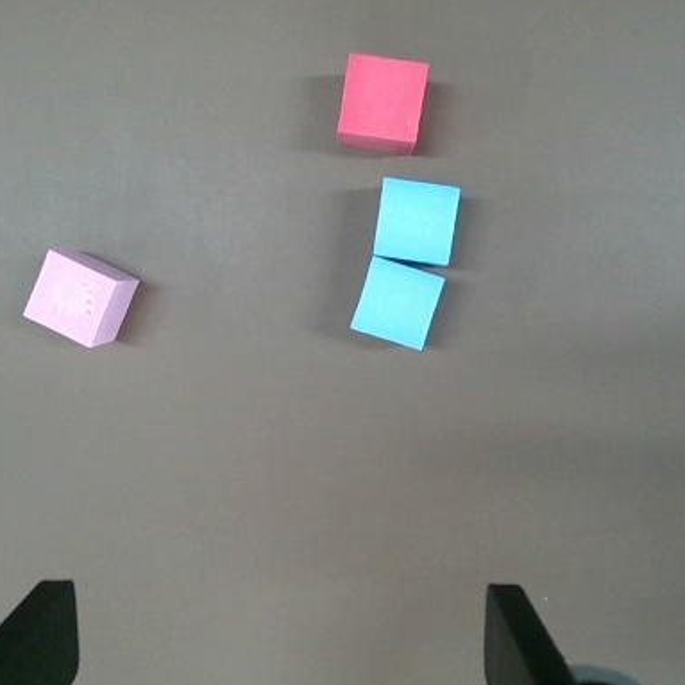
<question>need the TCP aimed at the light blue block seen at (399, 295), camera frame up or down?</question>
<answer>Shift up, then it points at the light blue block seen at (399, 295).</answer>
<question>To grab the light blue block seen at (399, 295), do I steer left or right?</question>
<answer>Right, no doubt.</answer>
<question>How much further along its pointing direction must the tool tip go to reach the level of the light blue block seen at (399, 295)? Answer in centimetres.</question>
<answer>The light blue block seen at (399, 295) is 39.3cm ahead.</answer>
